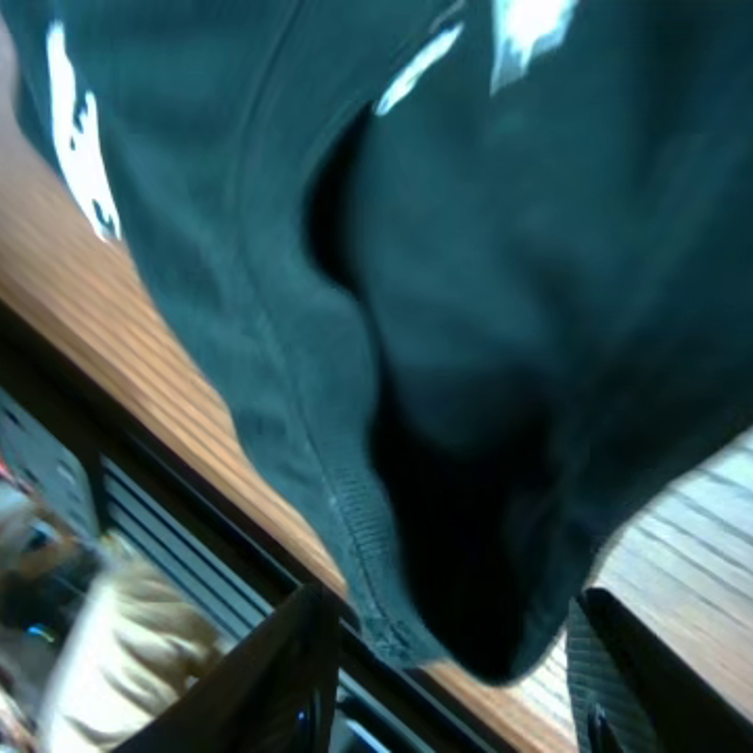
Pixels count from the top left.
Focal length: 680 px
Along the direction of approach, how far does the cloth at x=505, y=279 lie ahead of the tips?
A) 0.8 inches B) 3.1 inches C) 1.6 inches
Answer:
A) 0.8 inches
